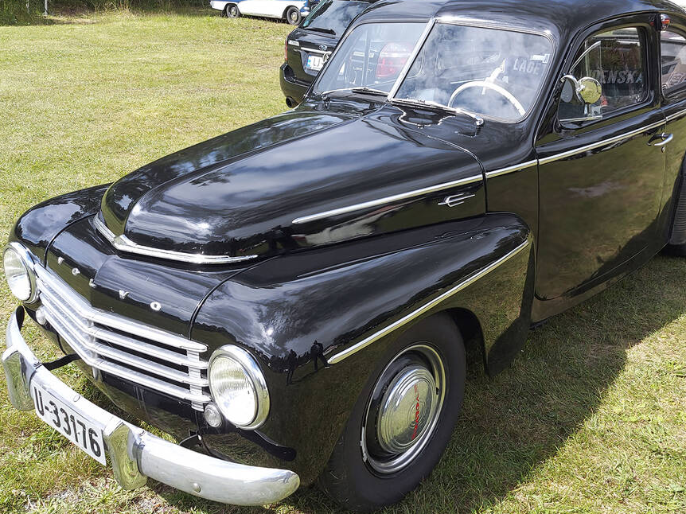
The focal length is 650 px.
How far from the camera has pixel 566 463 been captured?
2823 mm

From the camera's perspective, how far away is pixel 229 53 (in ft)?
48.7

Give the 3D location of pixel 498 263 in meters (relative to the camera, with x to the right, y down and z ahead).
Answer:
(0.64, 0.03, 2.66)

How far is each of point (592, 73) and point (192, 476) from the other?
2.67 meters

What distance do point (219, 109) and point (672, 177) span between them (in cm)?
663

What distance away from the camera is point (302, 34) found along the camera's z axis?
28.3 ft

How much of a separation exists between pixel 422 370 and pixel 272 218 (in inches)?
32.0

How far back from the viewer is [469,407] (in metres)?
3.20

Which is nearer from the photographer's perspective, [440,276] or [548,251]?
[440,276]

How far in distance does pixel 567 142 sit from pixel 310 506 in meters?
2.01

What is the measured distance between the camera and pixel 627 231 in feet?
12.0

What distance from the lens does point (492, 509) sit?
2606 millimetres

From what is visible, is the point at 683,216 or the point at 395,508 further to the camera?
the point at 683,216

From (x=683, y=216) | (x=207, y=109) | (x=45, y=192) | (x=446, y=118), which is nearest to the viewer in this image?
(x=446, y=118)

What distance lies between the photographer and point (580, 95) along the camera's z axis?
2.99m

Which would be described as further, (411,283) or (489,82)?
(489,82)

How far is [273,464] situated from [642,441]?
1.78 m

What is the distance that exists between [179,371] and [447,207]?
124 centimetres

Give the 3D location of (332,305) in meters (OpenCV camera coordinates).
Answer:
(-0.03, 0.16, 2.16)

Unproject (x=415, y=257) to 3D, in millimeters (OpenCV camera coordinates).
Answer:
(277, 0, 2454)

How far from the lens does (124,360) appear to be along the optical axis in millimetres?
2364

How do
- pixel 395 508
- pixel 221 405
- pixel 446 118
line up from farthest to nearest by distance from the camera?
pixel 446 118, pixel 395 508, pixel 221 405

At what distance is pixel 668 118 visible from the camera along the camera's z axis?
376 centimetres
